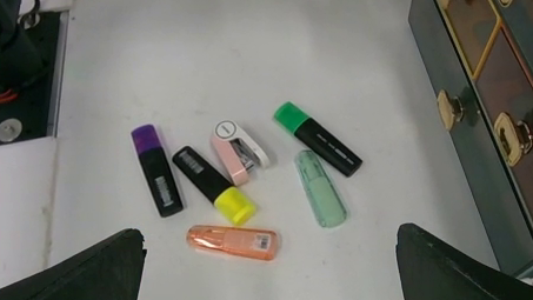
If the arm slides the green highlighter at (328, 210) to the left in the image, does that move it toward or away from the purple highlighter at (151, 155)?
Toward.
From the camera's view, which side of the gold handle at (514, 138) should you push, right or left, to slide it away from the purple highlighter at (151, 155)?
Left.
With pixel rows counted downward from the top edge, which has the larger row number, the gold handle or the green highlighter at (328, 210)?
The green highlighter.
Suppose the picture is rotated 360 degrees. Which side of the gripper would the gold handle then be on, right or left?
Right.
